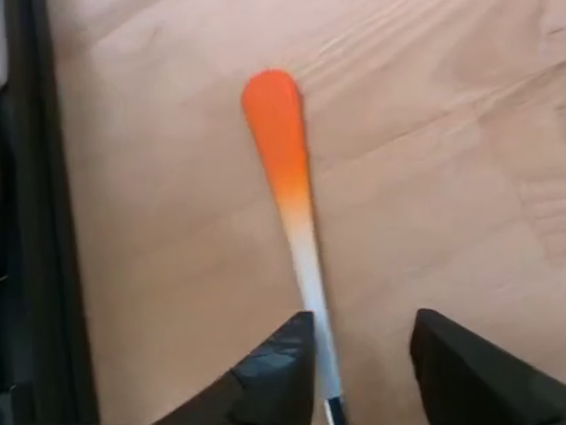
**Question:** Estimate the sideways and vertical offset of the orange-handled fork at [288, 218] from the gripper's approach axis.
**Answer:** Left: 1.9 cm, up: 2.3 cm.

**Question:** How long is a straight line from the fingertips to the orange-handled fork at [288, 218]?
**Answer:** 3.5 cm.

